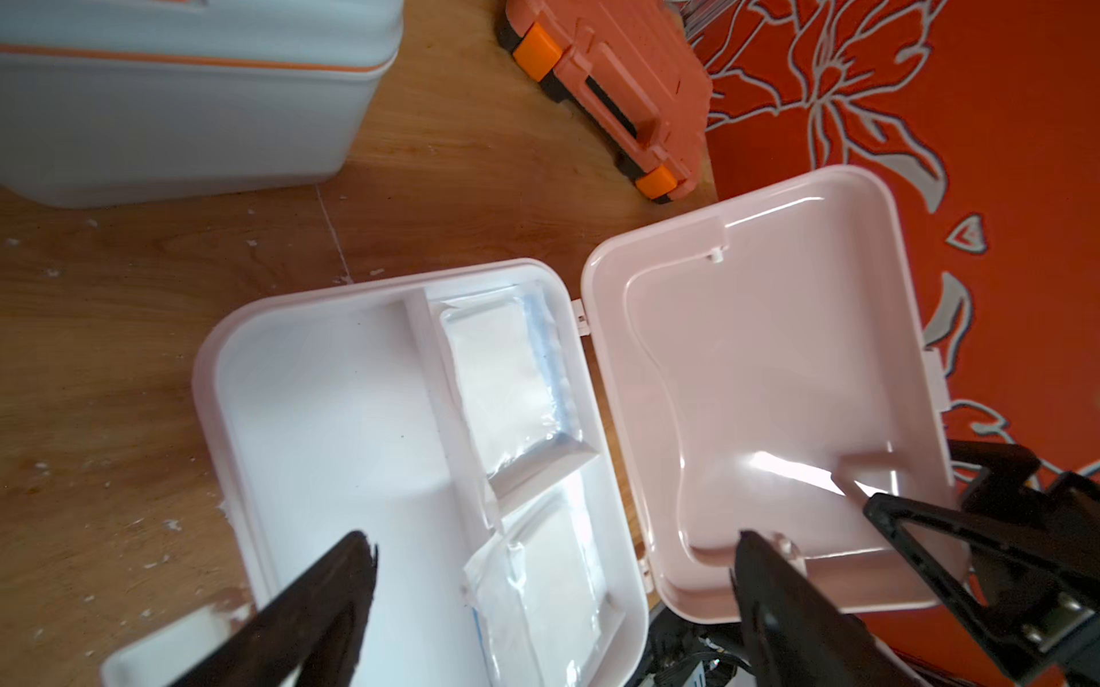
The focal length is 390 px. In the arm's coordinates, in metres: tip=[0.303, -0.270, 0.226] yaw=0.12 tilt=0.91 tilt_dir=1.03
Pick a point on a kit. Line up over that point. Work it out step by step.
Kit: pixel (333, 415)
Going straight down, the gripper lands at: (415, 491)
Offset right in the picture ≈ -0.036 m
Offset up in the picture ≈ 0.032 m
Picture right, in the arm's axes = (cos(yaw), sin(yaw)) = (cos(0.12), sin(0.12)) = (0.993, 0.120)
Picture up, in the arm's axes = (-sin(yaw), cos(yaw)) = (-0.120, 0.993)
Move = offset right × picture right + offset up × picture up = -0.036 × (0.993, 0.120) + 0.032 × (-0.120, 0.993) = (-0.040, 0.027) m
Target = tip + move = (0.303, -0.270) + (-0.040, 0.027) = (0.263, -0.243) m
Length of the move = √((-0.040)² + 0.027²) = 0.048 m
Already lined up (within 0.02 m)? 0.048 ≥ 0.02, so no
